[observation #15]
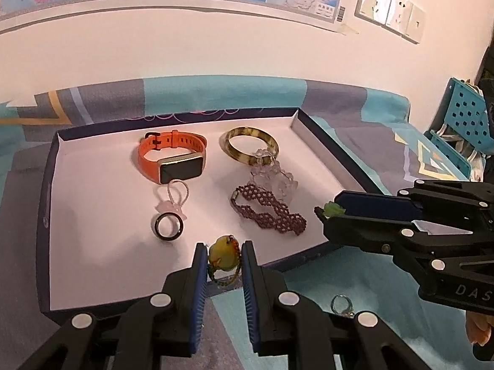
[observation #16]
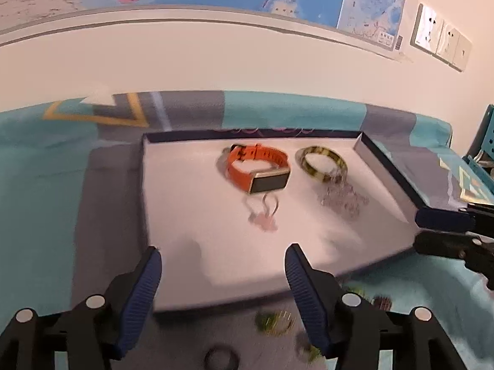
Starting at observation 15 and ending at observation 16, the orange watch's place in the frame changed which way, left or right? right
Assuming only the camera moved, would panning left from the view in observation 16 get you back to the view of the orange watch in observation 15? no
